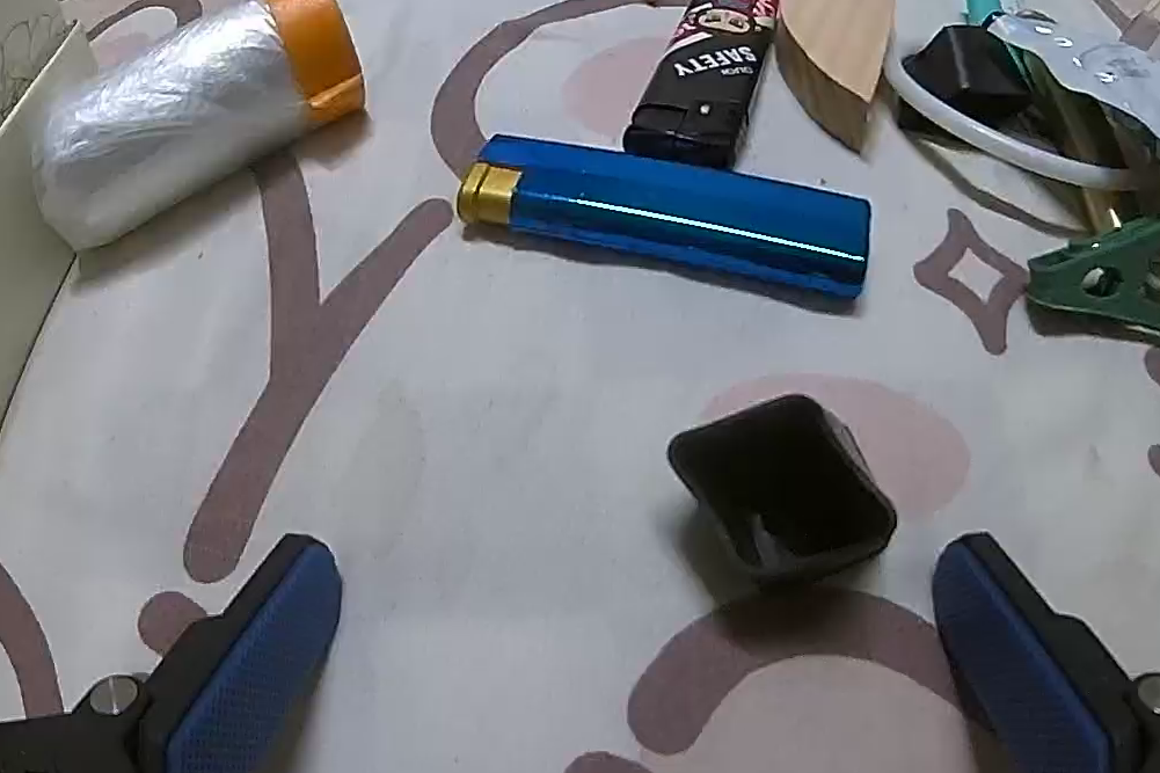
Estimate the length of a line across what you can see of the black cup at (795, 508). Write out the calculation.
True size ≈ 2.5 cm
Edge pixels: (739, 412), (833, 573)
Apparent size = √((833 − 739)² + (573 − 412)²) = 186 px
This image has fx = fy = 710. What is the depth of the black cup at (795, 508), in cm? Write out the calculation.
Distance from the camera = focal length × true size ÷ apparent size = 710 × 2.5 ÷ 186 = 9.5 cm
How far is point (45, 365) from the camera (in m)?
0.13
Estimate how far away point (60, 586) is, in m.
0.10
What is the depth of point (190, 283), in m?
0.14
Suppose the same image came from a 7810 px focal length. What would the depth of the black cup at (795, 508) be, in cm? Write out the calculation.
Distance from the camera = focal length × true size ÷ apparent size = 7810 × 2.5 ÷ 186 = 105.0 cm
